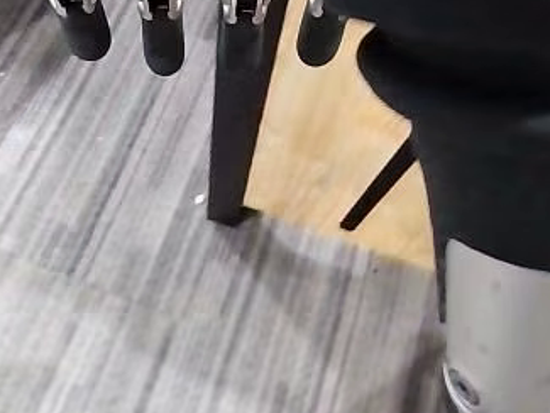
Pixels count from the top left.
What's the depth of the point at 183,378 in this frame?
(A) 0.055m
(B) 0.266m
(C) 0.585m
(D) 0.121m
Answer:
C
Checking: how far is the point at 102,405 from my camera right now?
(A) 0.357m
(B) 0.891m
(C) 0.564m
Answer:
C
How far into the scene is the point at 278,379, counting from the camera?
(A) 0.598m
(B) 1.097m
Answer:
A
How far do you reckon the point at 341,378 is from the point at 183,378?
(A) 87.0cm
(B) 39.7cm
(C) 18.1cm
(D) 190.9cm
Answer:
C
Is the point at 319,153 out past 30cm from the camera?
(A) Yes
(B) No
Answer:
A
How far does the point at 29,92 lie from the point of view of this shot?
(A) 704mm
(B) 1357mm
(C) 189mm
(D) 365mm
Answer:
A
